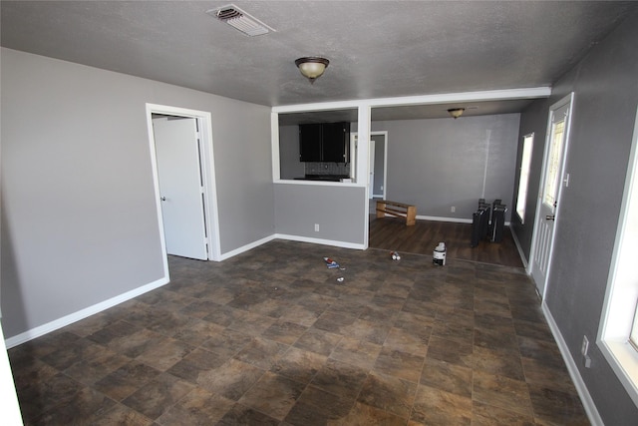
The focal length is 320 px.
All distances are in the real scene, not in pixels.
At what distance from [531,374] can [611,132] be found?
1.66 meters

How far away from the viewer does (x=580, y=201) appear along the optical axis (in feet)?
7.79

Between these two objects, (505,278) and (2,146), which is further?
(505,278)

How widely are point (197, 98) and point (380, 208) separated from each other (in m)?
4.78

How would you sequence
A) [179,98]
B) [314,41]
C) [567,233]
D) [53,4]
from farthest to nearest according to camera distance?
[179,98] → [567,233] → [314,41] → [53,4]

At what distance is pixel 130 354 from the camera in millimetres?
2479

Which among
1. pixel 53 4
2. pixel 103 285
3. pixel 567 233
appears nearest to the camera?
pixel 53 4

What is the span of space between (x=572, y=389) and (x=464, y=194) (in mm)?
5306

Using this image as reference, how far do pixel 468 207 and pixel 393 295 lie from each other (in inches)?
172

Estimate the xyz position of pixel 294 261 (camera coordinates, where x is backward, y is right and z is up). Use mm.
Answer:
(-4523, -345, -689)

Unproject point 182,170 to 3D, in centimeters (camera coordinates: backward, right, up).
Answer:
(-435, -185, 58)

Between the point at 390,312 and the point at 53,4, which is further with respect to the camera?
the point at 390,312

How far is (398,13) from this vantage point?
1800 millimetres

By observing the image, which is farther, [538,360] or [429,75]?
[429,75]

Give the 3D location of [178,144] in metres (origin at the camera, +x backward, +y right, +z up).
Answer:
(-4.32, -1.89, 0.93)

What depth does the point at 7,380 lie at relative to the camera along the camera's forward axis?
679 mm

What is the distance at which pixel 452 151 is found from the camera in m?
6.88

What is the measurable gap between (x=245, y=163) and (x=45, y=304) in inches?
116

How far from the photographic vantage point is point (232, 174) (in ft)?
15.4

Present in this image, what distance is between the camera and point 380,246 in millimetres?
5230

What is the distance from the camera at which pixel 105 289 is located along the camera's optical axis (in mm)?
3170

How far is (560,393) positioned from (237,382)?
2.10 m

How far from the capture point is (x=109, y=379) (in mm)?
2209
